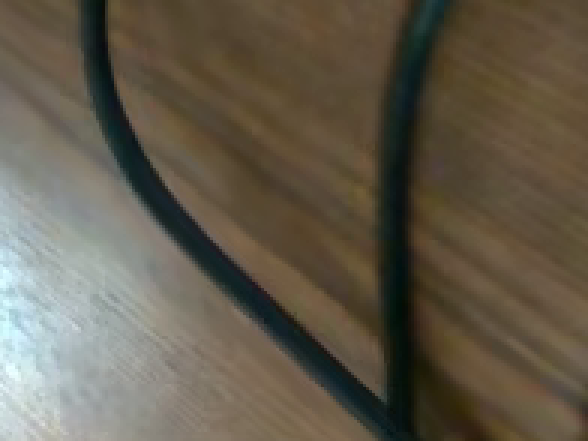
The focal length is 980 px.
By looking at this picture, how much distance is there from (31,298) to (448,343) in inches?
4.29

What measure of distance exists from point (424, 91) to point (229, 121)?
43mm

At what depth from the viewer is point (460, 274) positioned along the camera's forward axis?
179 millimetres

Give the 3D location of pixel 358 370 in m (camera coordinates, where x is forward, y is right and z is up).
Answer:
(0.192, 0.013, -0.030)

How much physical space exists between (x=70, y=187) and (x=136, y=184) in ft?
0.077

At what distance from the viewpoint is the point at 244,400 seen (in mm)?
208

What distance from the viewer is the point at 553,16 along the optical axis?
16.6 centimetres

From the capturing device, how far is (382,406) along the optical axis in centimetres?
18.7

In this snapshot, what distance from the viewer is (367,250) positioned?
0.189m

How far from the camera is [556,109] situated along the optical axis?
0.550 feet

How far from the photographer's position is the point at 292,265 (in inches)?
7.79

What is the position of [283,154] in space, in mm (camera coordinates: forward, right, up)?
(196, -2, 13)

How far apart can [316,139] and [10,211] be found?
8.8 cm

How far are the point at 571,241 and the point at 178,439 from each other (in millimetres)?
100

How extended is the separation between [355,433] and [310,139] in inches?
2.33

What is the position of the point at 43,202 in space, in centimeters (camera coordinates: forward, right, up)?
(23.2, -6.0, 0.4)

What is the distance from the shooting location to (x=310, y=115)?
19.2 centimetres

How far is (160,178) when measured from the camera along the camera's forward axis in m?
0.212
